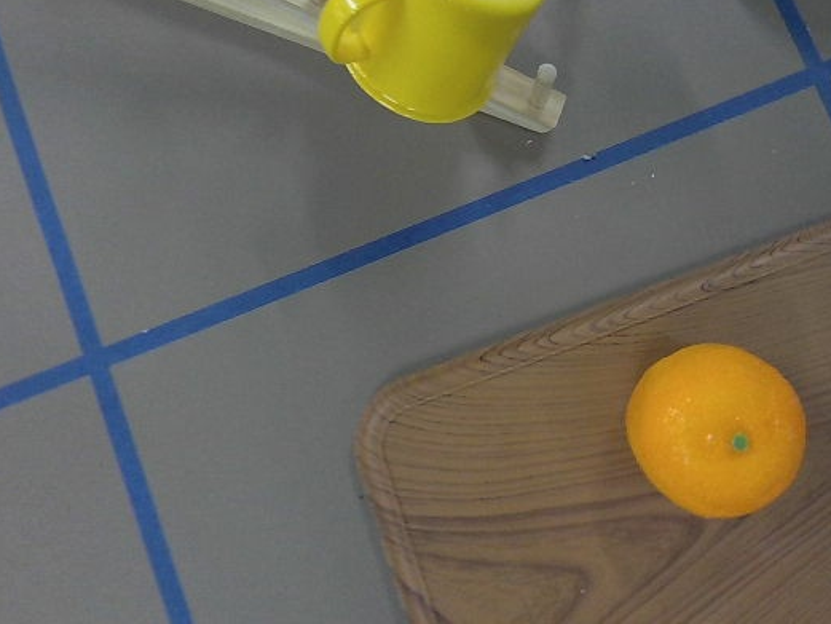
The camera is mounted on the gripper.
Input: check: width of the orange < 0.03 meters? Yes or no?
Output: no
Input: At what distance from the camera does the orange appear in m?
Output: 0.305 meters
